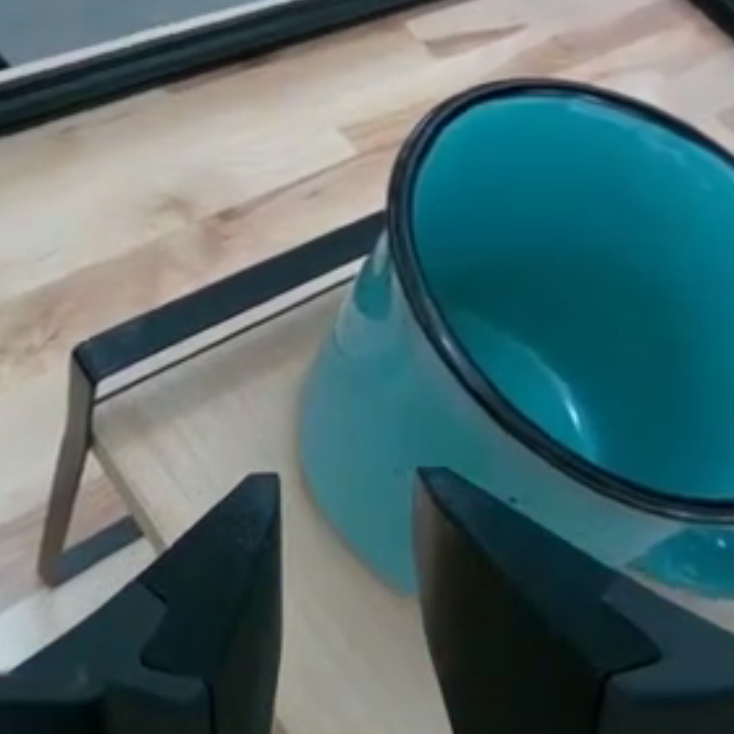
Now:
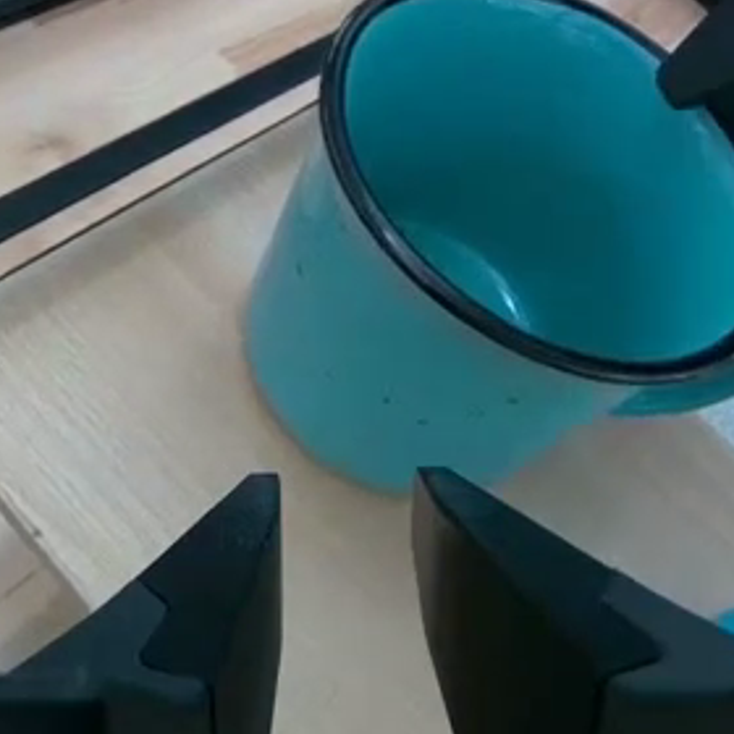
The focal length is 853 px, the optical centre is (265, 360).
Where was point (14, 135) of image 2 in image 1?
[142, 194]
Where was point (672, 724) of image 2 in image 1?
on the gripper
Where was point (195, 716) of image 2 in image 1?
on the gripper
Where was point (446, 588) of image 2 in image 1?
on the gripper
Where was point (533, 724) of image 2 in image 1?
on the gripper
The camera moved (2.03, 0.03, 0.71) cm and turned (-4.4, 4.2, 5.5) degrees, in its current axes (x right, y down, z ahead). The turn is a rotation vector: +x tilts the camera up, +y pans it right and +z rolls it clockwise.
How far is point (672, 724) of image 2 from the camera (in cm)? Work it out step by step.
Match in image 1: it moves with the camera, so can't triangulate
Estimated depth ≈ 5.0 cm
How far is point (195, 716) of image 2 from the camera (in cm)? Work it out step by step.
Match in image 1: it moves with the camera, so can't triangulate
Estimated depth ≈ 5.2 cm
